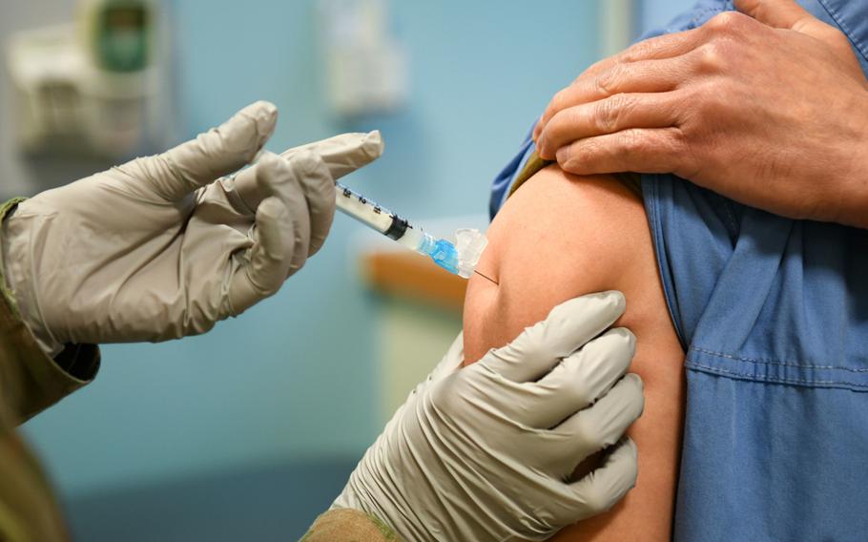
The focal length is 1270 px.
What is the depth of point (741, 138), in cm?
53.2
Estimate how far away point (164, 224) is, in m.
0.592
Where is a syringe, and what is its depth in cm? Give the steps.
Pixel: (413, 235)
Opposite edges: (335, 198), (476, 261)
Span in the image = sqrt((476 - 335)**2 + (261 - 198)**2) = 154 px
Physical span ~ 7.3 cm
Distance from the camera = focal length * physical span / span in the image = 1270 * 7.3 / 154 = 60.2 cm
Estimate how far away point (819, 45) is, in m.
0.545
